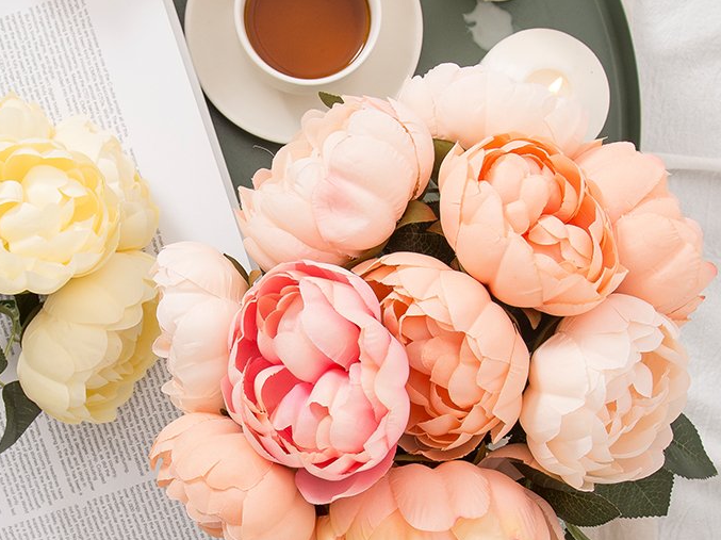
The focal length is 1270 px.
Estimate the distance between the camera and the white saucer.
Options: 150.5 centimetres | 77.9 centimetres

77.9 centimetres

Any idea how far the brown tea in cup @ (307, 16) is from the cream peony flower @ (19, 215)?
Options: 2.3 centimetres | 23.9 centimetres | 10.9 centimetres | 5.0 centimetres

23.9 centimetres

Find the distance between point (294, 363) and the white saucer @ (251, 83).
Options: 83.8 centimetres | 49.8 centimetres | 29.6 centimetres | 140.8 centimetres

29.6 centimetres

Checking: how far is the cream peony flower @ (19, 215) from my camera right now?
Options: 116.3 centimetres | 214.3 centimetres | 63.1 centimetres | 394.9 centimetres

63.1 centimetres

Checking: how far is the brown tea in cup from my camera right now?
Options: 77.8 centimetres | 330.3 centimetres | 37.7 centimetres | 160.3 centimetres

77.8 centimetres

